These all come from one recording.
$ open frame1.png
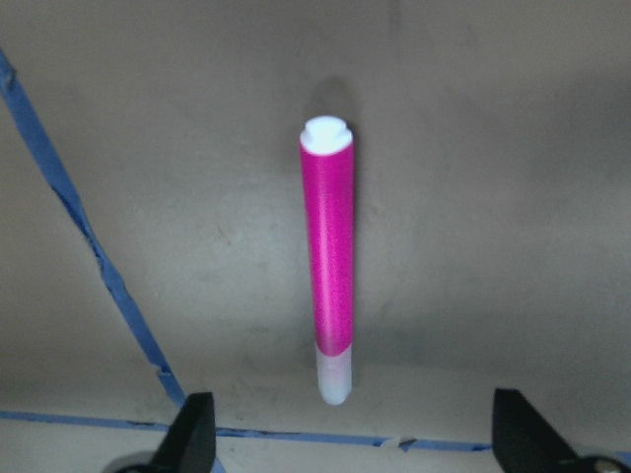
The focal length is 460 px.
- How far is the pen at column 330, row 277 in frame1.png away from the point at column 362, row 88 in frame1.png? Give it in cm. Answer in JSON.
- {"answer_cm": 6.5}
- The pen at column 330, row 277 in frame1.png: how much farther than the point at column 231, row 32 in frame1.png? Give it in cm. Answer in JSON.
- {"answer_cm": 3.7}
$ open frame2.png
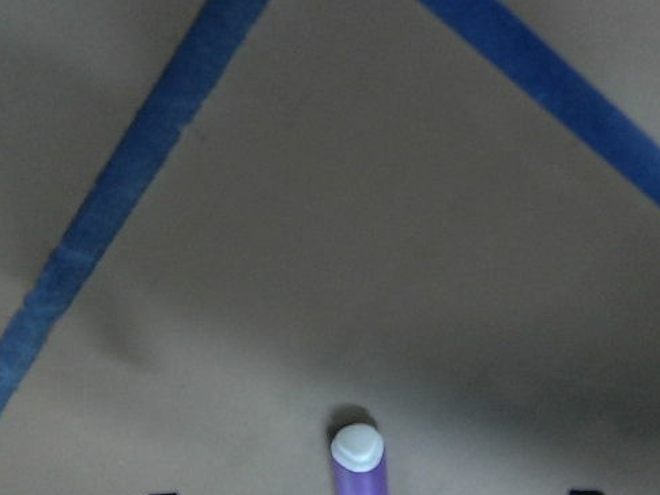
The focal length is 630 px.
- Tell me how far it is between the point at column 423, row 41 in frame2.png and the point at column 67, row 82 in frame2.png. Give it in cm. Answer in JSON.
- {"answer_cm": 7.6}
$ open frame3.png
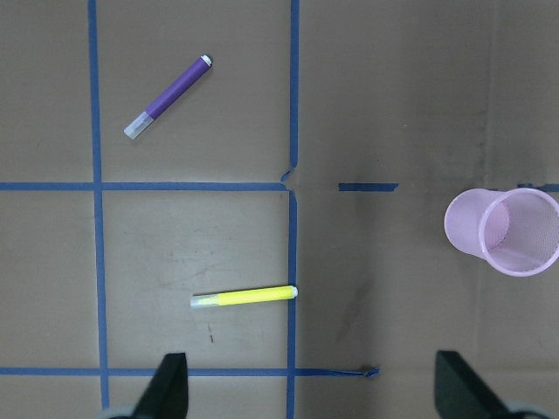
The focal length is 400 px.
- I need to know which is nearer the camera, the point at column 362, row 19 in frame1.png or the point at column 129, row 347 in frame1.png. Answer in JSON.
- {"answer": "point at column 362, row 19 in frame1.png"}
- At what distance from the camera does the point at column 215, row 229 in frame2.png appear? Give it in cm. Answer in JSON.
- {"answer_cm": 15.2}
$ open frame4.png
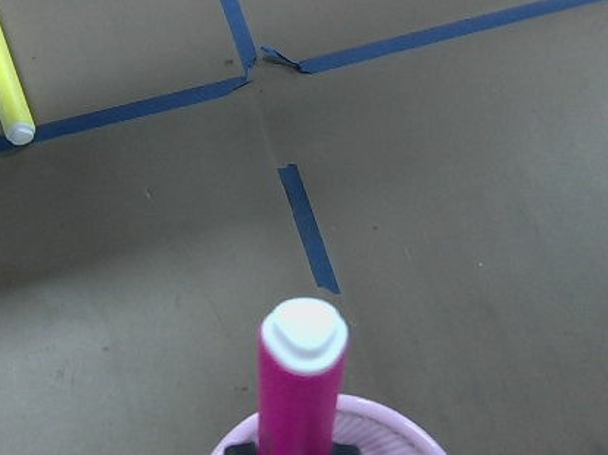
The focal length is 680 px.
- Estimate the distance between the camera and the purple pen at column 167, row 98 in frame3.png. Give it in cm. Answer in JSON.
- {"answer_cm": 47.9}
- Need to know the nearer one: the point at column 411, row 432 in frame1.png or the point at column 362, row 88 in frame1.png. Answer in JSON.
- {"answer": "point at column 362, row 88 in frame1.png"}
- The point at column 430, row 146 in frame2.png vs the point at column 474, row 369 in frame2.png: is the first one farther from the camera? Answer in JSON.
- {"answer": false}
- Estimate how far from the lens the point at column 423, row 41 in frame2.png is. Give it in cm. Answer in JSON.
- {"answer_cm": 13.5}
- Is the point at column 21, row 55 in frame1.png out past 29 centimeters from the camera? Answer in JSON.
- {"answer": false}
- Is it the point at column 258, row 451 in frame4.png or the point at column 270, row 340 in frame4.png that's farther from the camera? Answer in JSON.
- {"answer": "point at column 258, row 451 in frame4.png"}
